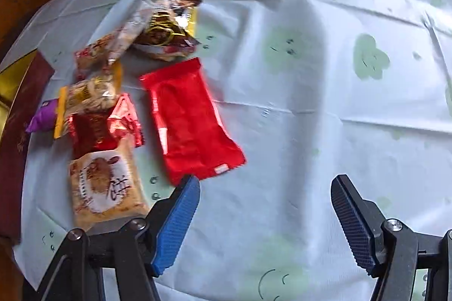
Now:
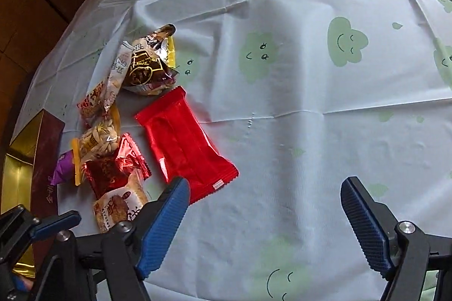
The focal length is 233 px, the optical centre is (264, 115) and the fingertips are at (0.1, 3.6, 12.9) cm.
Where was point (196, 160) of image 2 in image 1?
[202, 138]
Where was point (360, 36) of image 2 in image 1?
[383, 56]
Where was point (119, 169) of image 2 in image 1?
[110, 130]
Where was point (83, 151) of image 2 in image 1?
[71, 102]
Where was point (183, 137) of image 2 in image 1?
[192, 110]
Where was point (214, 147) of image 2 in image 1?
[224, 128]
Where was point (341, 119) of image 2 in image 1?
[357, 128]
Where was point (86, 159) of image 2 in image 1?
[72, 112]
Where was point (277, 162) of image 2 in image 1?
[289, 157]
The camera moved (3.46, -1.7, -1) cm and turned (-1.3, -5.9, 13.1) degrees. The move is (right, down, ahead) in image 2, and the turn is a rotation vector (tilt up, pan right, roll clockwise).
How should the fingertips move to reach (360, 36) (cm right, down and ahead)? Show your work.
In image 1: (383, 56)
Lens distortion: too large to triangulate
Estimated depth ≈ 22.5 cm
Right of the camera ≈ 10.3 cm
Down from the camera ≈ -8.5 cm
From the fingertips = (right, down, depth) − fingertips = (10.3, -8.5, 22.5) − (0.1, 3.6, 12.9) = (10.2, -12.1, 9.6) cm
If I closed now, would that point be between the fingertips? no
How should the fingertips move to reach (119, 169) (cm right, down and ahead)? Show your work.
In image 1: (110, 130)
Lens distortion: too large to triangulate
Estimated depth ≈ 19.9 cm
Right of the camera ≈ -14.7 cm
Down from the camera ≈ 5.5 cm
From the fingertips = (right, down, depth) − fingertips = (-14.7, 5.5, 19.9) − (0.1, 3.6, 12.9) = (-14.8, 1.9, 7.0) cm
If I closed now, would that point be between the fingertips? no
